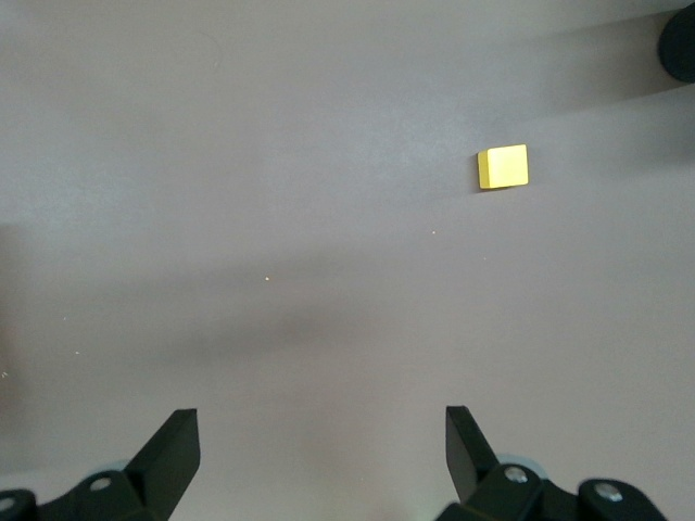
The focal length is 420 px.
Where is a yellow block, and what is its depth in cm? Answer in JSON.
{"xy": [503, 167], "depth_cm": 53.1}
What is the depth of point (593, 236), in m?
0.589
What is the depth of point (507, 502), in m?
0.094
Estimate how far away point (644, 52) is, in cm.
55.0
